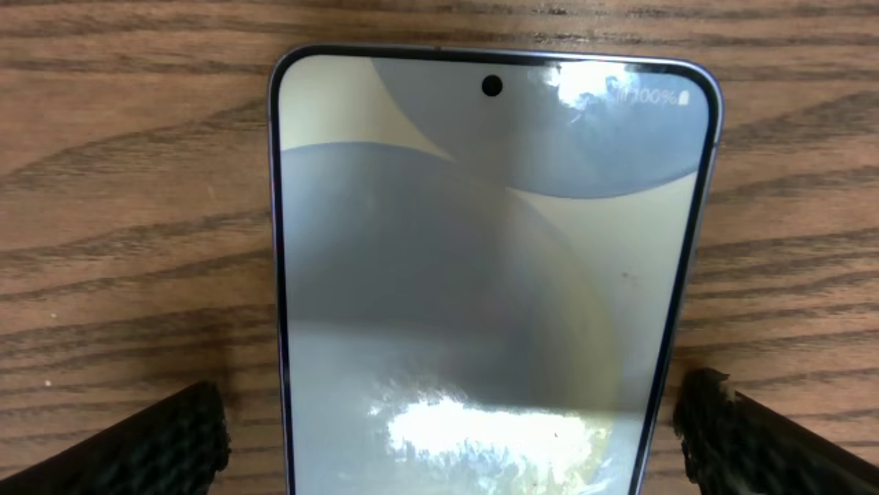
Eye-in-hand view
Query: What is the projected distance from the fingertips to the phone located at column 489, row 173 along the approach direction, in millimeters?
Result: 7 mm.
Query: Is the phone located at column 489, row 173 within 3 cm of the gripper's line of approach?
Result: No.
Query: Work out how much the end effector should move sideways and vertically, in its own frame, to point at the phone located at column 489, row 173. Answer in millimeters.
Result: Right by 10 mm, up by 49 mm.
